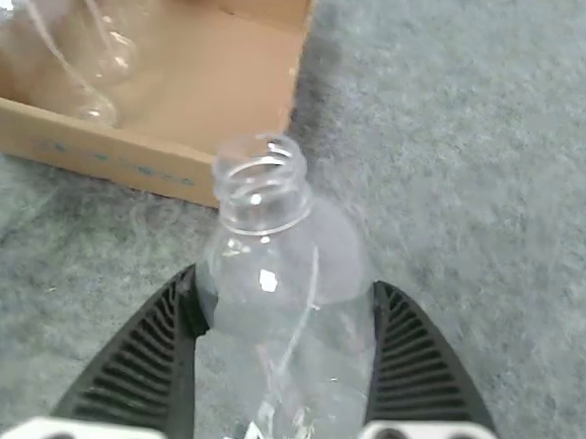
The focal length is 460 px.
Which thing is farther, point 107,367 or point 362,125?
point 362,125

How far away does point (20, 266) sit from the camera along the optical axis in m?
0.241

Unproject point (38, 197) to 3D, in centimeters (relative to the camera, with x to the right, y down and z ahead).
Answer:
(-14.3, -1.3, 25.8)

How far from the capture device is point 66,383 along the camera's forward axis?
0.725 feet

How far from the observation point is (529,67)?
0.352 m

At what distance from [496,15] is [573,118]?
108mm

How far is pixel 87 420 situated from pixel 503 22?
0.406 meters

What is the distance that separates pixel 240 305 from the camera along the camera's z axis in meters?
0.118

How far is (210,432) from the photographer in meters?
0.220

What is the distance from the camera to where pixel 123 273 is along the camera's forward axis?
247 mm

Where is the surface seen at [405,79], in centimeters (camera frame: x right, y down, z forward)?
(8.1, -10.1, 33.1)

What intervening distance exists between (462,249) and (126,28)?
26.0cm

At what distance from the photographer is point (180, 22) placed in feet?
1.060

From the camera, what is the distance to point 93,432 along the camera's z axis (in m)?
0.077

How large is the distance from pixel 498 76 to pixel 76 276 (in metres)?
0.317

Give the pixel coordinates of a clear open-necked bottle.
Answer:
(274, 264)

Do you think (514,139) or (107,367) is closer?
(107,367)

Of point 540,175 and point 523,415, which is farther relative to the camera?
point 540,175
